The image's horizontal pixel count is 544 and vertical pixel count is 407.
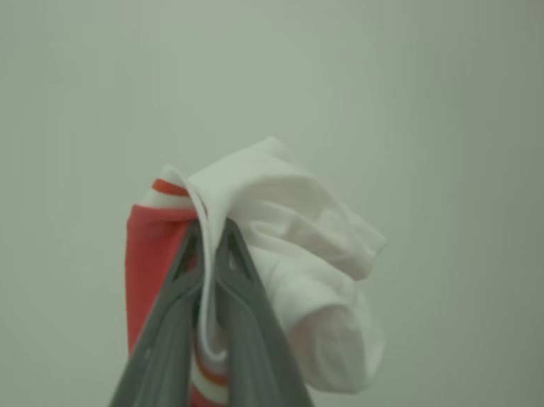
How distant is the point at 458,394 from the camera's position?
535 mm

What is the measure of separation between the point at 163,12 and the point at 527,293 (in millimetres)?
711

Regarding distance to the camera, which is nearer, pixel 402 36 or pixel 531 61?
pixel 402 36

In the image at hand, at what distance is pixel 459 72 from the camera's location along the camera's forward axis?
1.976 feet

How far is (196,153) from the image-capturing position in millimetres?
459

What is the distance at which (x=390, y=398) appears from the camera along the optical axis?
500 millimetres

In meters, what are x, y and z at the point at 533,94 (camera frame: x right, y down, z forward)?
(0.430, -0.182, 0.646)

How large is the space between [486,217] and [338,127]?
0.277m

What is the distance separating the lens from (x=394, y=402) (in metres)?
0.501

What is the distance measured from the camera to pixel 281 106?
506 millimetres

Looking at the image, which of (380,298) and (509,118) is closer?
(380,298)

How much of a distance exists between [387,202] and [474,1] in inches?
14.85

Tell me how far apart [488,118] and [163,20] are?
20.87 inches

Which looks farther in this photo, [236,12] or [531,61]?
[531,61]

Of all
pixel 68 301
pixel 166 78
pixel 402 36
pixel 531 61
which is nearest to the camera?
pixel 68 301

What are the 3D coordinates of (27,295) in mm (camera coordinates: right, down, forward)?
(-311, 119, 380)

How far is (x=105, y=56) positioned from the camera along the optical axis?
0.443m

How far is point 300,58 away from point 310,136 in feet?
0.386

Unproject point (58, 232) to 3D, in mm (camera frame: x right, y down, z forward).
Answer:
(-275, 38, 398)

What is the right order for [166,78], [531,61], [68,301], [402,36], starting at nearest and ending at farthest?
[68,301]
[166,78]
[402,36]
[531,61]

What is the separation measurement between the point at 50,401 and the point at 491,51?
83.9 cm

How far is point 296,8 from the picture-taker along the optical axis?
0.535 meters

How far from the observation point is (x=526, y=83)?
64.5 cm
